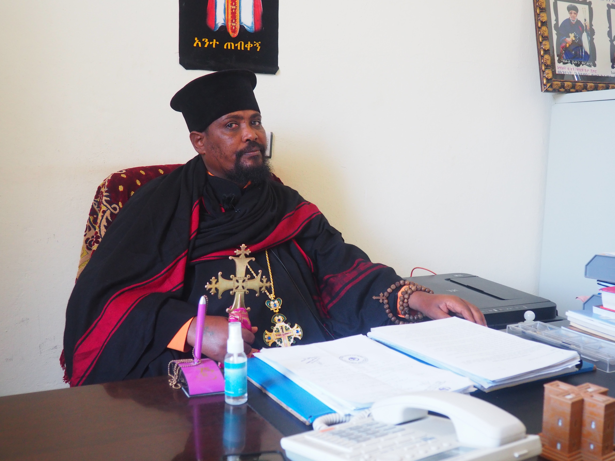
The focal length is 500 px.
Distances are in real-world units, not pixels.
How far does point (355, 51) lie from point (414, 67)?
31 cm

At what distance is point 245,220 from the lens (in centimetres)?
173

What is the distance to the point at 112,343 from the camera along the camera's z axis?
1.39 meters

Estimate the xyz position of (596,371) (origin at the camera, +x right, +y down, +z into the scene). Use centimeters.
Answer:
(60, 29, 104)

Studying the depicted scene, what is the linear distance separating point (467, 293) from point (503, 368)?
1001 mm

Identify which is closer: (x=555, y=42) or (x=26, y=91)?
(x=26, y=91)

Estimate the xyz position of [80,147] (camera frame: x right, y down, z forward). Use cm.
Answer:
(-85, -31, 189)

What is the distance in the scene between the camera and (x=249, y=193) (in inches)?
71.8

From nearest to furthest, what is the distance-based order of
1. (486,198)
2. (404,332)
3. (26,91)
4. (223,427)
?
(223,427)
(404,332)
(26,91)
(486,198)

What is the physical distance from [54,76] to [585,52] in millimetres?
2514

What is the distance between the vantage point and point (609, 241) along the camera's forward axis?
2355 millimetres

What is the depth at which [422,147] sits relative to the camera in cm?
245

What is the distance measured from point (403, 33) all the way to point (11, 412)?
2.16m

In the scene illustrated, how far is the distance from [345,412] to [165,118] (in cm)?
156

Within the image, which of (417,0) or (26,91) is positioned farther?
(417,0)

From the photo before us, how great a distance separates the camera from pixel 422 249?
251 centimetres

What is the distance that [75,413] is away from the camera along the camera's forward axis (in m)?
0.82

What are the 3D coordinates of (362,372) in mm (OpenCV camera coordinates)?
(98, 255, 900)

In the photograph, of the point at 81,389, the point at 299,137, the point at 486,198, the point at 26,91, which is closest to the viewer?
the point at 81,389

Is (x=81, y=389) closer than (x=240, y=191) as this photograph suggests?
Yes

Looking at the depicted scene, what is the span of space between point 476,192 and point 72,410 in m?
2.23

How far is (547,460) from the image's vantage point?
690 mm

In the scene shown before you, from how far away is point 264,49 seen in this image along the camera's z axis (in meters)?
2.10
